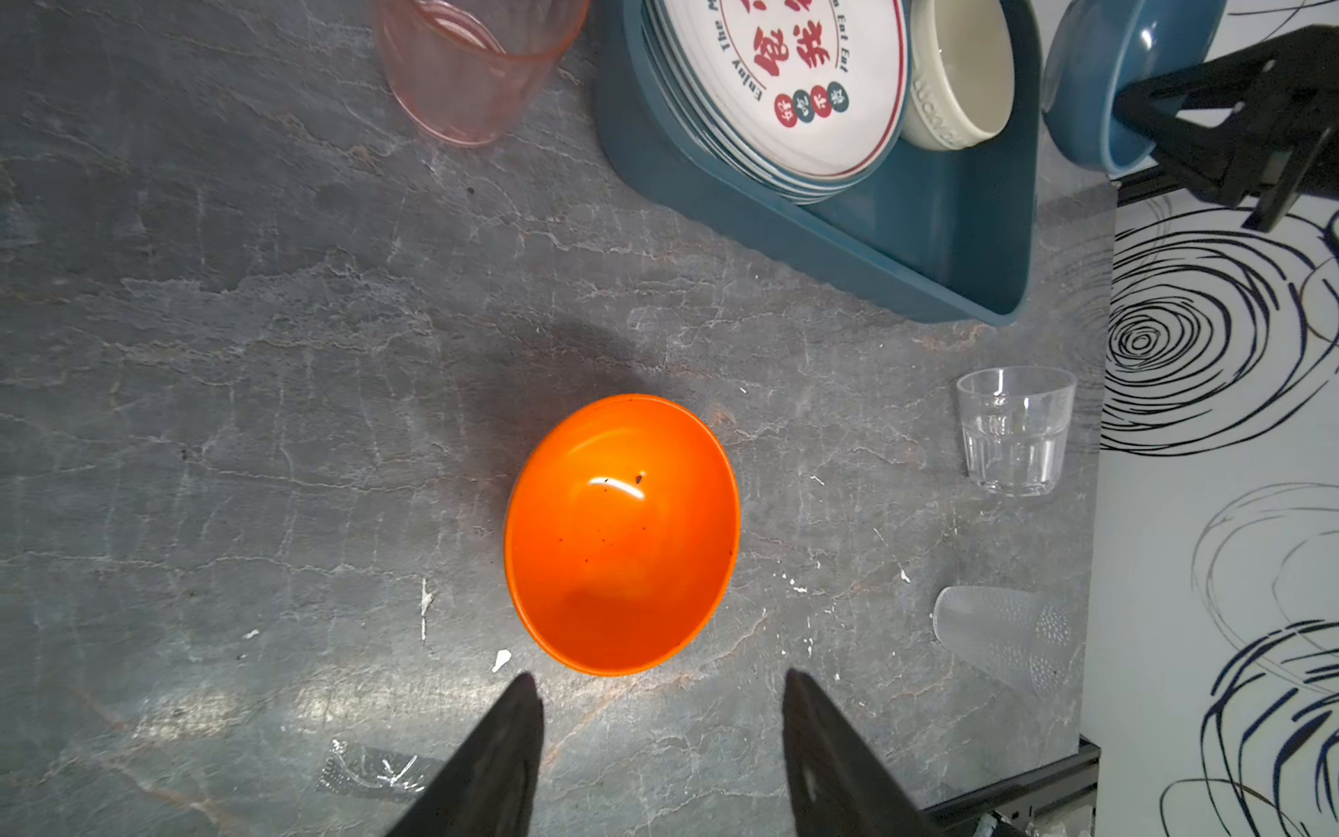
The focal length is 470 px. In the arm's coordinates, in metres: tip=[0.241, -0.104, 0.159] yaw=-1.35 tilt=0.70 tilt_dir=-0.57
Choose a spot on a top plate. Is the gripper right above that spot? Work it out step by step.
Top plate: pixel (797, 65)
Where the gripper would land: (521, 568)
Error right in the image ≈ 0.172 m
Error up in the image ≈ 0.261 m
Image right, in the arm's axes = (cos(yaw), sin(yaw)) = (cos(-1.35), sin(-1.35)) = (0.219, -0.976)
Image up, in the arm's axes = (-sin(yaw), cos(yaw)) = (0.976, 0.219)
Move = error right × image right + error up × image up = 0.172 × (0.219, -0.976) + 0.261 × (0.976, 0.219) = (0.292, -0.111) m
New position = tip + move = (0.241, -0.104) + (0.292, -0.111) = (0.533, -0.215) m
Length of the move = √(0.292² + (-0.111)²) = 0.312 m
Lined up (within 0.02 m)? 0.312 ≥ 0.02, so no
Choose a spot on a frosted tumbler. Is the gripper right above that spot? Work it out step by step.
Frosted tumbler: pixel (1006, 629)
Where the gripper would land: (521, 568)
Error right in the image ≈ 0.367 m
Error up in the image ≈ -0.094 m
Image right, in the arm's axes = (cos(yaw), sin(yaw)) = (cos(-1.35), sin(-1.35)) = (0.219, -0.976)
Image up, in the arm's axes = (-sin(yaw), cos(yaw)) = (0.976, 0.219)
Move = error right × image right + error up × image up = 0.367 × (0.219, -0.976) + (-0.094) × (0.976, 0.219) = (-0.011, -0.379) m
New position = tip + move = (0.241, -0.104) + (-0.011, -0.379) = (0.230, -0.483) m
Length of the move = √((-0.011)² + (-0.379)²) = 0.379 m
Lined up (within 0.02 m)? 0.379 ≥ 0.02, so no
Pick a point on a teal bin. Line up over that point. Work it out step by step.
Teal bin: pixel (923, 239)
Where the gripper would land: (521, 568)
Error right in the image ≈ 0.355 m
Error up in the image ≈ 0.204 m
Image right, in the arm's axes = (cos(yaw), sin(yaw)) = (cos(-1.35), sin(-1.35)) = (0.219, -0.976)
Image up, in the arm's axes = (-sin(yaw), cos(yaw)) = (0.976, 0.219)
Move = error right × image right + error up × image up = 0.355 × (0.219, -0.976) + 0.204 × (0.976, 0.219) = (0.277, -0.302) m
New position = tip + move = (0.241, -0.104) + (0.277, -0.302) = (0.518, -0.406) m
Length of the move = √(0.277² + (-0.302)²) = 0.410 m
Lined up to begin with (within 0.02 m)? 0.410 ≥ 0.02, so no
